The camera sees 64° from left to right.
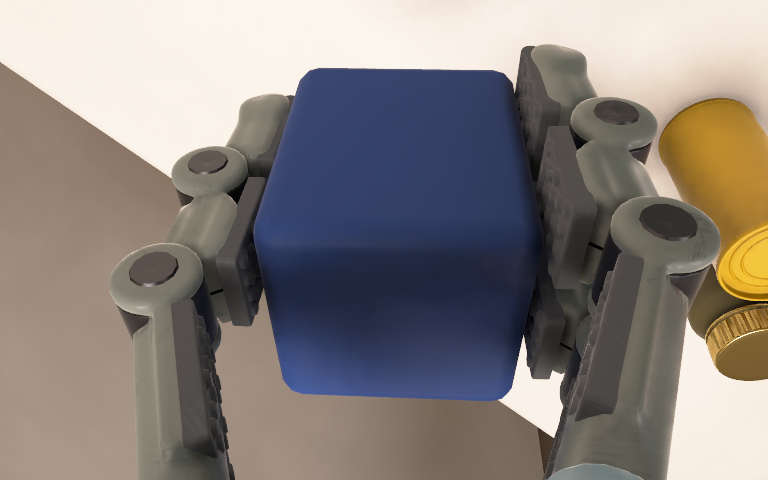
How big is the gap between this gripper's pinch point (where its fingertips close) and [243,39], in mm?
246

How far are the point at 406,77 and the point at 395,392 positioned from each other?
0.069 meters

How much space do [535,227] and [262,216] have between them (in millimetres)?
46

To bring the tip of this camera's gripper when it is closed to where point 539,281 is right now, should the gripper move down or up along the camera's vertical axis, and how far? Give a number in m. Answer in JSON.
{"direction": "down", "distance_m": 0.029}

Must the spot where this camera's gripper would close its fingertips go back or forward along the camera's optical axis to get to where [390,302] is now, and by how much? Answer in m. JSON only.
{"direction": "back", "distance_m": 0.034}

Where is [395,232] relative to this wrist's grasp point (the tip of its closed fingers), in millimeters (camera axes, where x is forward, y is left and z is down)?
(-42, 3, 20)

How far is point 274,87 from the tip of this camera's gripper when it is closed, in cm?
25.1

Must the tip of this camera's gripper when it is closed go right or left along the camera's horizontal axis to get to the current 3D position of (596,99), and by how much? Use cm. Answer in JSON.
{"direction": "right", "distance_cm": 3.5}

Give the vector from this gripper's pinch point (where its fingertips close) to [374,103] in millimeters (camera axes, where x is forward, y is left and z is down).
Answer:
(-14, 7, -7)

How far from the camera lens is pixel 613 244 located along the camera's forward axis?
3.57 inches

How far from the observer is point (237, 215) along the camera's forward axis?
0.371 feet

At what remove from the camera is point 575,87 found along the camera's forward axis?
0.119m

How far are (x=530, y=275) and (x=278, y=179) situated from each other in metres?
0.047

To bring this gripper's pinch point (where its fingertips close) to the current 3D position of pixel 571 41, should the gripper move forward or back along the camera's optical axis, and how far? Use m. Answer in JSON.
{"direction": "forward", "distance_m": 0.200}

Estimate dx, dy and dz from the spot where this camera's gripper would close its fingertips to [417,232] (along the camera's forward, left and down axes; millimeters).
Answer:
(-43, -1, 20)

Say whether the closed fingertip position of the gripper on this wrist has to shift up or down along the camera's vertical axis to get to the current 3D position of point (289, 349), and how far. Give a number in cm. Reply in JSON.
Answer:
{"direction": "down", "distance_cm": 4.3}

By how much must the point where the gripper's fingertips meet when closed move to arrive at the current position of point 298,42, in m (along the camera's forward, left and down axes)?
(0.210, 0.054, -0.092)

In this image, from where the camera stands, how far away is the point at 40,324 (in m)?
1.082

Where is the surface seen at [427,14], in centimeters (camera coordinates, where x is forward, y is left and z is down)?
(33.9, -2.4, -12.3)

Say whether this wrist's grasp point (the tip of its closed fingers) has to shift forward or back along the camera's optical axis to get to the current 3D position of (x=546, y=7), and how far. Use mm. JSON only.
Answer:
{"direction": "forward", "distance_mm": 189}
